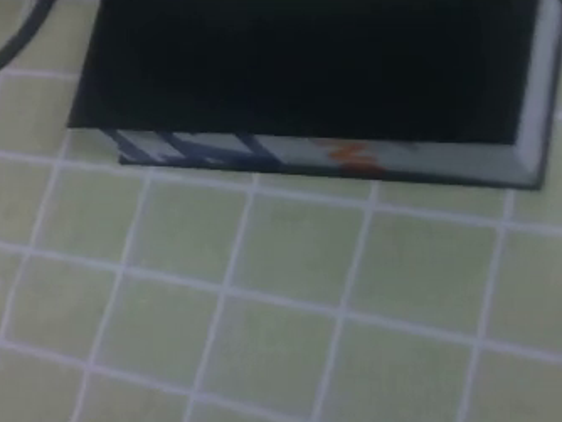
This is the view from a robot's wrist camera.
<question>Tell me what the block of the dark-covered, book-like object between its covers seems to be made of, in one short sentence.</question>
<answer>It seems to be made of paper.</answer>
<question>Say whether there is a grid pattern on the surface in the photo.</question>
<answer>Yes, there is.</answer>
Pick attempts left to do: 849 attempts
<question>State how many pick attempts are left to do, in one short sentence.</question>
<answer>There are 849 attempts left to do.</answer>
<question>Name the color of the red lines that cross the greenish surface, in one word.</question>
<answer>White</answer>
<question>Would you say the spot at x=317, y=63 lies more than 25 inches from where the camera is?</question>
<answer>No.</answer>
